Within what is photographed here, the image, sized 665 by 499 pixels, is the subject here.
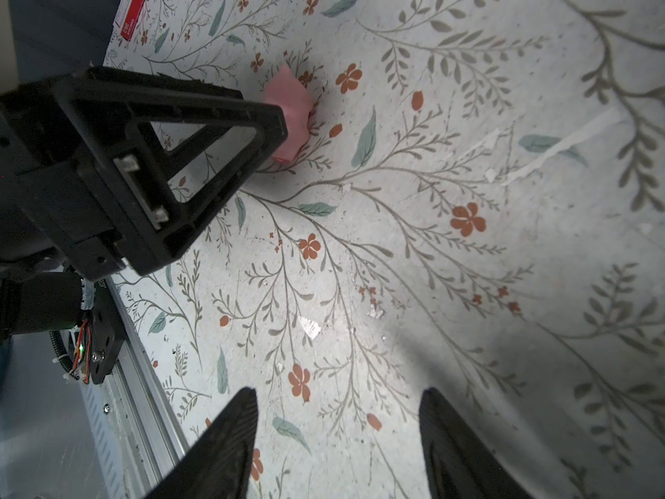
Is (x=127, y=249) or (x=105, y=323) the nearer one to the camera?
(x=127, y=249)

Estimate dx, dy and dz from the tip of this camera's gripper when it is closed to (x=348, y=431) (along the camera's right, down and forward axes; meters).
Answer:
(0.007, 0.039, 0.050)

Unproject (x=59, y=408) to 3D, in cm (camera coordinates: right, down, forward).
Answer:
(-35.9, 19.6, 38.1)

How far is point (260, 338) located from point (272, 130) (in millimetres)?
121

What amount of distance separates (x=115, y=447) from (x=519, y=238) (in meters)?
0.378

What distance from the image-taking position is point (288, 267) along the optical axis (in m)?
0.178

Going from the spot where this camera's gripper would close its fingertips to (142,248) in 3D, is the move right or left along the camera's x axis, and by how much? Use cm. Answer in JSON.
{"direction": "left", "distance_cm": 7.7}

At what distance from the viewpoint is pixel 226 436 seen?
0.073 meters

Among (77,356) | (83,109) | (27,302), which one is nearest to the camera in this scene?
(83,109)

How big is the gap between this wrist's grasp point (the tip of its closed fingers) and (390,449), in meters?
0.060

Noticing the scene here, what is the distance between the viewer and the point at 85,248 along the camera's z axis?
11.2 cm

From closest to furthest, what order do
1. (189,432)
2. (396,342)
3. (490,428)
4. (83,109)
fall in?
1. (83,109)
2. (490,428)
3. (396,342)
4. (189,432)

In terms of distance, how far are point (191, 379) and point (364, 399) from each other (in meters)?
0.153

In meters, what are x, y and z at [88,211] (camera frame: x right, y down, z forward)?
(-0.090, -0.013, 0.105)

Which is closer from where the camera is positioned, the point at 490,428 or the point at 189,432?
the point at 490,428

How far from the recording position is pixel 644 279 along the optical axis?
89 mm

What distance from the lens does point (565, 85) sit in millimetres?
105

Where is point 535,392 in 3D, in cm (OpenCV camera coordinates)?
(7.6, 5.0, 10.3)

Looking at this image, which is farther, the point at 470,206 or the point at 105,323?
the point at 105,323

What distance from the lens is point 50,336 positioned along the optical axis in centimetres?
43.6

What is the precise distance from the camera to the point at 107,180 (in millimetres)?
98

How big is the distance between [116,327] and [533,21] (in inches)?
15.62

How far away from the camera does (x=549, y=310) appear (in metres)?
0.103

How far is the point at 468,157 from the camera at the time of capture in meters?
0.123

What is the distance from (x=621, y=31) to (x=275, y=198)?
0.575 feet

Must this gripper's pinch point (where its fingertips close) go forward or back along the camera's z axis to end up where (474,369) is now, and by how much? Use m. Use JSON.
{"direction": "forward", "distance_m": 0.020}

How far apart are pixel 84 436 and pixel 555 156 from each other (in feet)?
1.589
